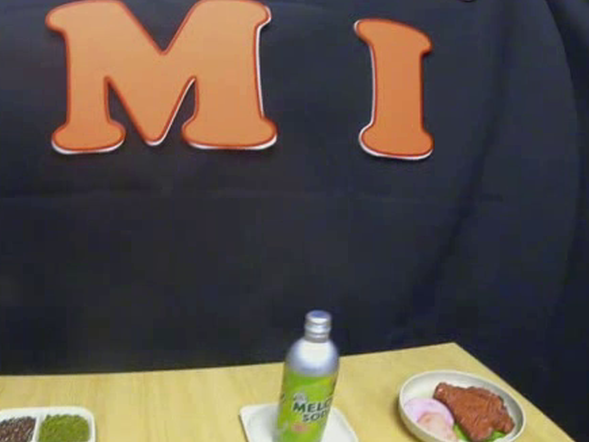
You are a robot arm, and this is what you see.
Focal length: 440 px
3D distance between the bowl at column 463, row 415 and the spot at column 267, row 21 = 74 cm
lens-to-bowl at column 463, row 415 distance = 55 cm
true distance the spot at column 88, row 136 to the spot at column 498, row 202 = 80 cm
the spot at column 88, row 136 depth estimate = 64 cm
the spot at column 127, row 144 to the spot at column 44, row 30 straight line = 28 cm
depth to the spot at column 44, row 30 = 59 cm
